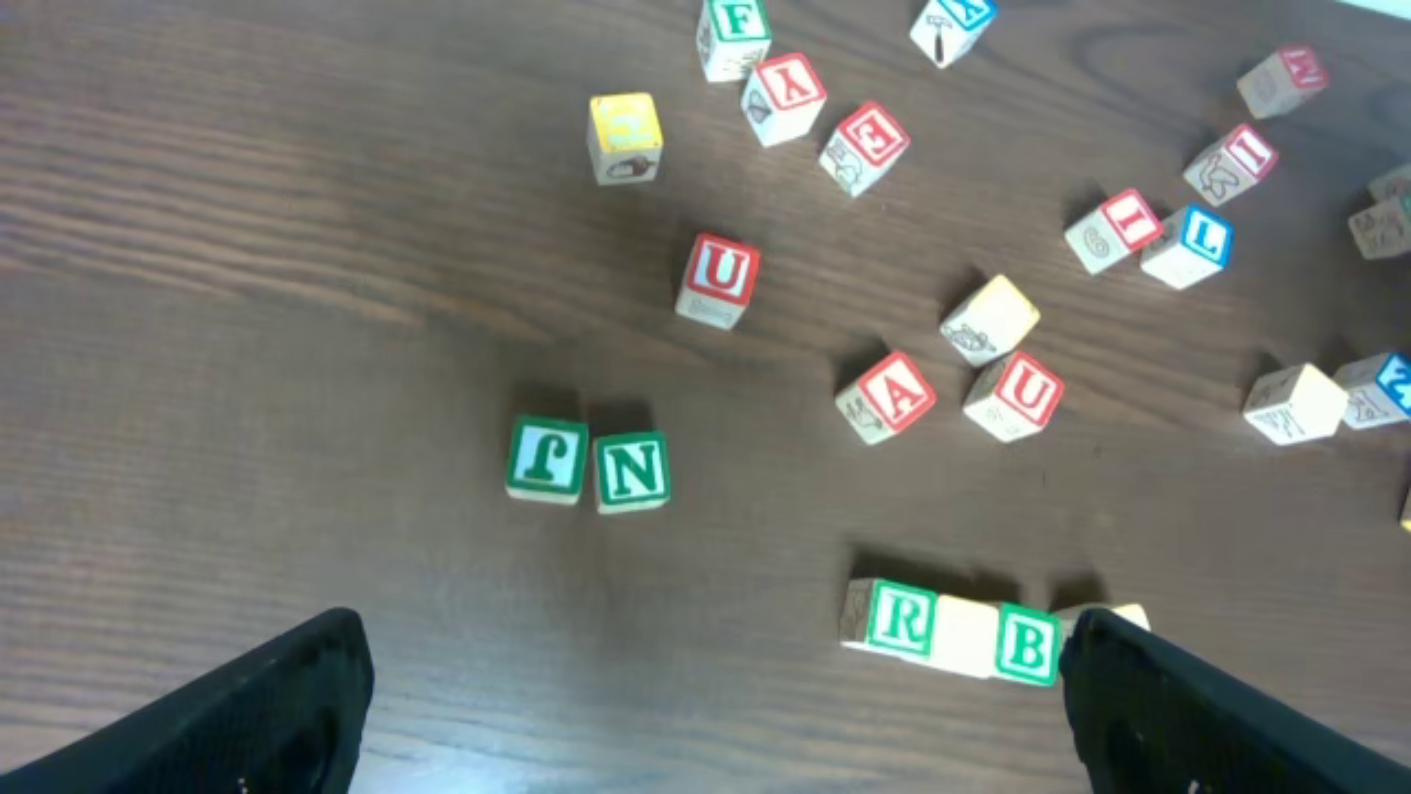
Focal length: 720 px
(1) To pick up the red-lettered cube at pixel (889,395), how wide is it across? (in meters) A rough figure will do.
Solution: 0.04 m
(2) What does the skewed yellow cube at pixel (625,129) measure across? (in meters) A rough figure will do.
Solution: 0.04 m
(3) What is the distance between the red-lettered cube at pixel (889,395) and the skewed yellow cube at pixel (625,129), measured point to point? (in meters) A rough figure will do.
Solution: 0.18 m
